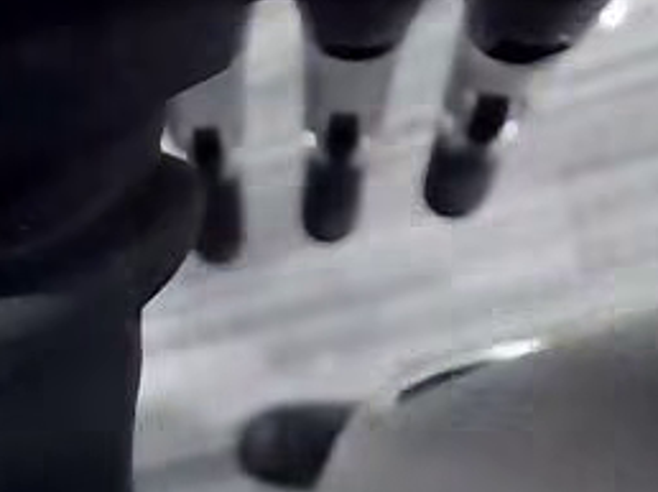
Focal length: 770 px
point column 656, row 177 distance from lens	0.547 m
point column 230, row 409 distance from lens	0.555 m
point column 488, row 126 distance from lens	0.183 m
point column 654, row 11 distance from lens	0.568 m
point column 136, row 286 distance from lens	0.064 m
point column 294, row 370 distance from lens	0.554 m
